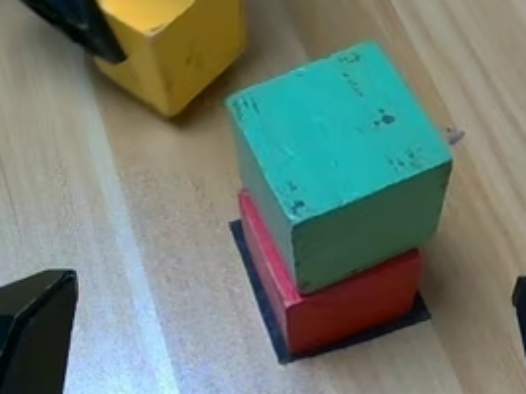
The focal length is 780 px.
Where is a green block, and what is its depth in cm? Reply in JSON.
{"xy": [344, 159], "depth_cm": 17.7}
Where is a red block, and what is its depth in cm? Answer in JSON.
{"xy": [316, 320], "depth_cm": 21.8}
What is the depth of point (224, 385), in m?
0.24
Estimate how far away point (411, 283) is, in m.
0.22
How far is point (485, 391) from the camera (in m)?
0.23
